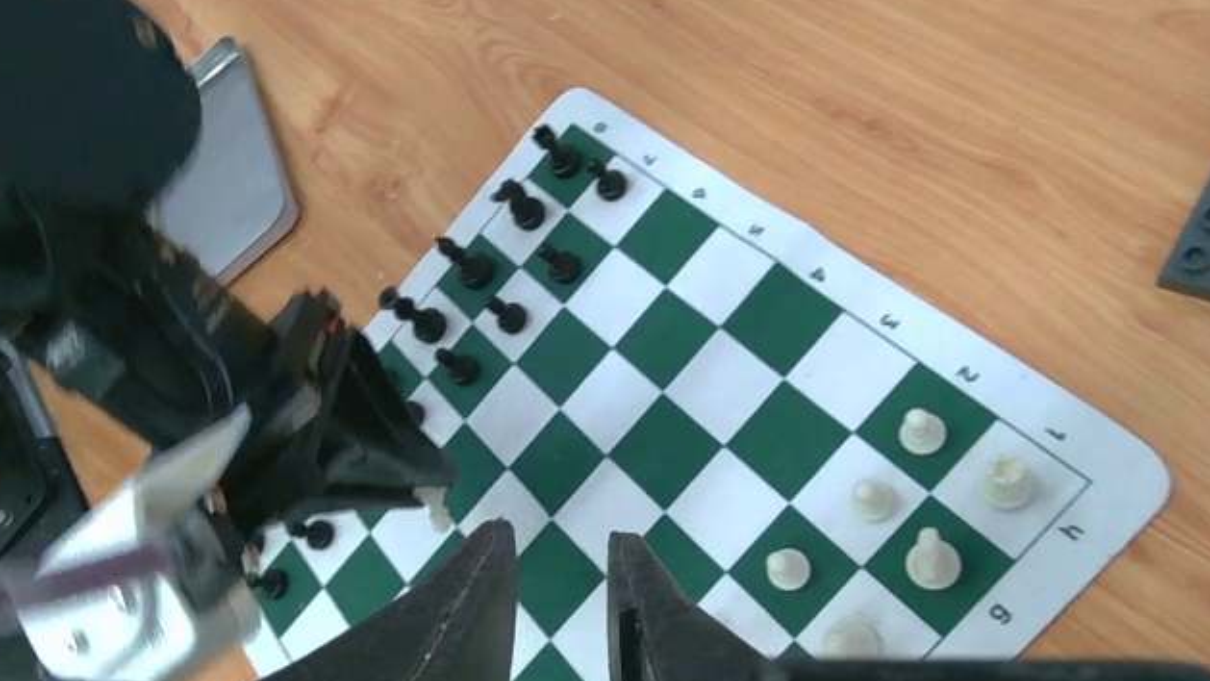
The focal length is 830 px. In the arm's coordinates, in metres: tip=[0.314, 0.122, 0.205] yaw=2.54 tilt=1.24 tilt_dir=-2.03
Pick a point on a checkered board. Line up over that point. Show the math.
Checkered board: at (705, 385)
Where the gripper would land: (775, 641)
Gap right in the picture ≈ -0.022 m
Gap up in the picture ≈ 0.108 m
Picture right, in the arm's axes = (cos(yaw), sin(yaw)) = (cos(2.54), sin(2.54)) = (-0.824, 0.566)
Picture up, in the arm's axes = (-sin(yaw), cos(yaw)) = (-0.566, -0.824)
Move = gap right · picture right + gap up · picture up = -0.022 · (-0.824, 0.566) + 0.108 · (-0.566, -0.824) = (-0.043, -0.101) m
New position = tip + move = (0.314, 0.122) + (-0.043, -0.101) = (0.271, 0.021) m
Length of the move = √((-0.043)² + (-0.101)²) = 0.110 m
Lined up to begin with (within 0.02 m)? 0.110 ≥ 0.02, so no
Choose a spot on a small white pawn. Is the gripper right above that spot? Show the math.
Small white pawn: at (932, 558)
Where the gripper would land: (775, 641)
Gap right in the picture ≈ 0.059 m
Gap up in the picture ≈ 0.025 m
Picture right, in the arm's axes = (cos(yaw), sin(yaw)) = (cos(2.54), sin(2.54)) = (-0.824, 0.566)
Picture up, in the arm's axes = (-sin(yaw), cos(yaw)) = (-0.566, -0.824)
Move = gap right · picture right + gap up · picture up = 0.059 · (-0.824, 0.566) + 0.025 · (-0.566, -0.824) = (-0.063, 0.013) m
New position = tip + move = (0.314, 0.122) + (-0.063, 0.013) = (0.251, 0.135) m
Length of the move = √((-0.063)² + 0.013²) = 0.064 m
Lined up (within 0.02 m)? 0.064 ≥ 0.02, so no
